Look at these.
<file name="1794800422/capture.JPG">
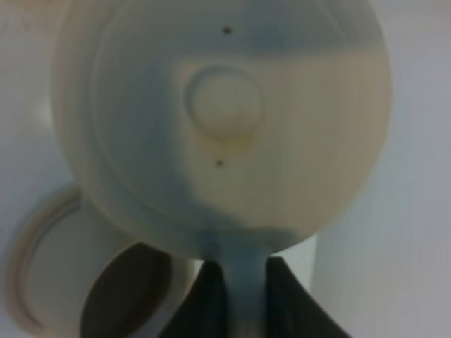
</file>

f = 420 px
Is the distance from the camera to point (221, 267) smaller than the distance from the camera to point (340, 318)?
Yes
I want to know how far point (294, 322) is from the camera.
83 mm
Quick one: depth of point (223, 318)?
97 mm
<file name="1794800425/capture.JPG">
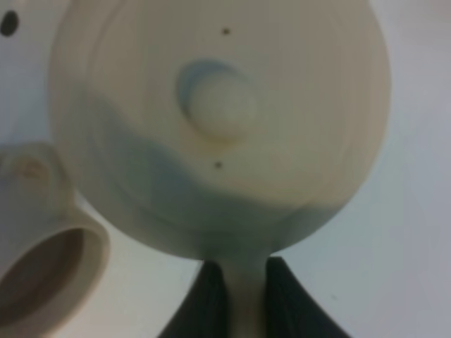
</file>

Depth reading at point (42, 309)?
170 mm
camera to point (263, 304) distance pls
109 mm
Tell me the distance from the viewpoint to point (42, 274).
173 mm
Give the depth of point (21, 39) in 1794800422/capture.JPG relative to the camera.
154 mm
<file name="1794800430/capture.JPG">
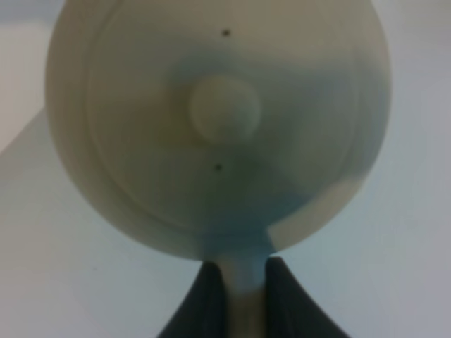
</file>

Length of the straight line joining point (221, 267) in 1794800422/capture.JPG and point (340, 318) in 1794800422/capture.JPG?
199 mm
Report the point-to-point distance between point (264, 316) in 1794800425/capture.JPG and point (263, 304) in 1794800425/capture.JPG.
3 mm
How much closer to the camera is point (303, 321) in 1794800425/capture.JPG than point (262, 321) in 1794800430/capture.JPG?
24 mm
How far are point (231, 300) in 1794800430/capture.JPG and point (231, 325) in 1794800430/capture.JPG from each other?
6 mm
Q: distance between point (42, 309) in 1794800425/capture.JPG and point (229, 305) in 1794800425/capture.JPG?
100 mm
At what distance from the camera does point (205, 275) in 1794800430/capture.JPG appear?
104 mm
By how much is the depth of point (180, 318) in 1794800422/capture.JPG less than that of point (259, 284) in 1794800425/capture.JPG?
22 mm
